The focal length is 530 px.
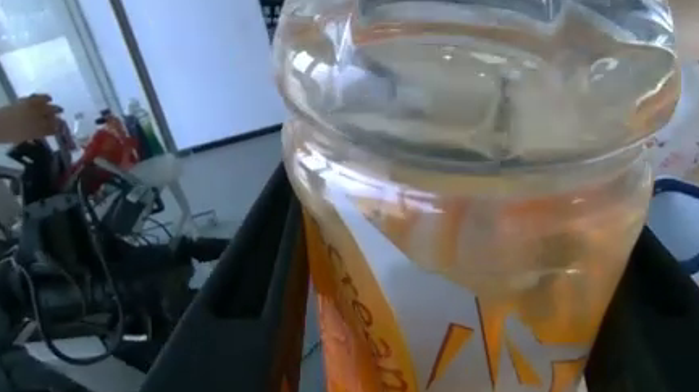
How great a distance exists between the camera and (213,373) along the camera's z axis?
0.071m

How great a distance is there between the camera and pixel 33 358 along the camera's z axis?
0.503 metres

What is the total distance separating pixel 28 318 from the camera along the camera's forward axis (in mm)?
489

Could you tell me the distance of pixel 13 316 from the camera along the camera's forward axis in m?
0.490

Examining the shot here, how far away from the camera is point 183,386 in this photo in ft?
0.230

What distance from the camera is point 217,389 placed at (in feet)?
0.227

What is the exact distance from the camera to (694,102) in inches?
19.09

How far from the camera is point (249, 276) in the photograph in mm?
87

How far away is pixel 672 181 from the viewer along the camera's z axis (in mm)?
376
